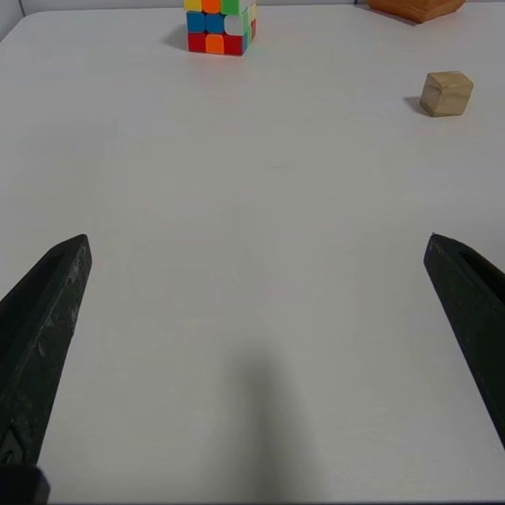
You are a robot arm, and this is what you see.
Measured across, the small wooden cube at pixel column 445, row 93 comes to 3.7 cm.
The direct distance between the multicoloured puzzle cube at pixel column 221, row 24 and the small wooden cube at pixel column 445, row 93 works out to 22.4 cm.
Checking the multicoloured puzzle cube at pixel column 221, row 24 against the small wooden cube at pixel column 445, row 93, the one with less depth is the small wooden cube.
